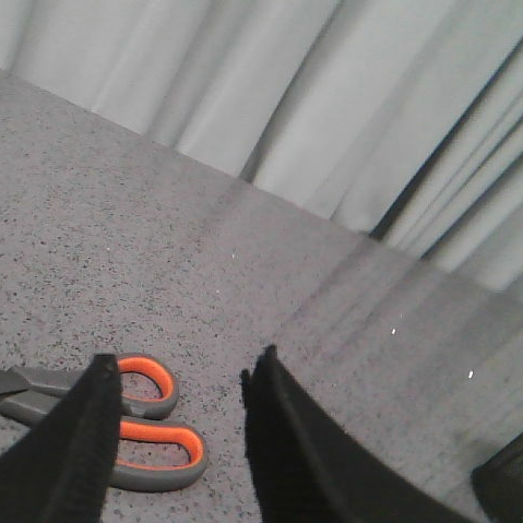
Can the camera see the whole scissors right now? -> Yes
